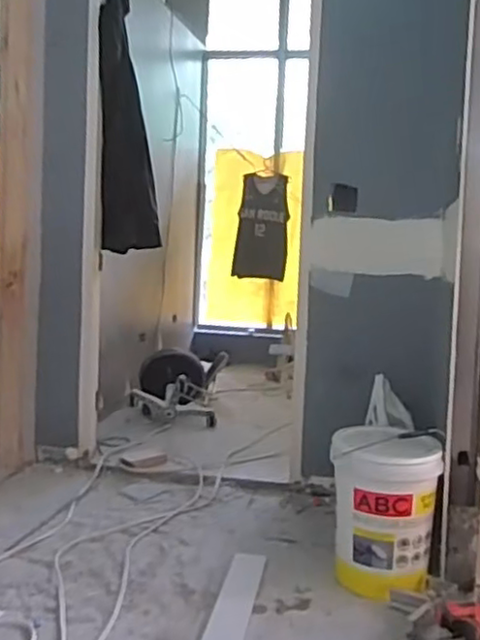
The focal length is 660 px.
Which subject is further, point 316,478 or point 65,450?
point 65,450

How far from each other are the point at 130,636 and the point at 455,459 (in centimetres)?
92.9

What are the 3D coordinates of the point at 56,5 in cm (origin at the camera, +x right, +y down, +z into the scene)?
(-66.0, -113.3, 233.2)

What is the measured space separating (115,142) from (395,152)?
1.04m

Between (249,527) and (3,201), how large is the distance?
1419mm

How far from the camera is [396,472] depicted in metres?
1.72

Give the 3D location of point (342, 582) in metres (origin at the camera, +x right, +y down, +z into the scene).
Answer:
(0.276, 0.697, 1.798)

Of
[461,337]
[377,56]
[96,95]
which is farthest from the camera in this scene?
[96,95]

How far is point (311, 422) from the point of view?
2353 mm

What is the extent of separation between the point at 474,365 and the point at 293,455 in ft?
2.85

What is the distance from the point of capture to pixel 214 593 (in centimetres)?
175.7

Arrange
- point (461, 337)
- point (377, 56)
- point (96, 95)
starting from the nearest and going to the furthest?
point (461, 337) → point (377, 56) → point (96, 95)

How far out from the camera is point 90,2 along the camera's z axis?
2352 mm

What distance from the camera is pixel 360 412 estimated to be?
2293 mm

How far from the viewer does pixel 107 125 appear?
2.45 metres

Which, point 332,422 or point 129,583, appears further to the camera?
point 332,422

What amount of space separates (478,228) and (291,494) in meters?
1.17

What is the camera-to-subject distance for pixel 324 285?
2298 mm

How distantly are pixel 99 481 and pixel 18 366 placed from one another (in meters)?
0.53

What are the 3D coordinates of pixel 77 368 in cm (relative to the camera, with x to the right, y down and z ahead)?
(-62.2, 18.0, 258.3)

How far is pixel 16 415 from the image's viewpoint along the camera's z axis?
8.388 ft

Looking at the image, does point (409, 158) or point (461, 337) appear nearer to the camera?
point (461, 337)

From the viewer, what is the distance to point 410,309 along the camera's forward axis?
2232mm
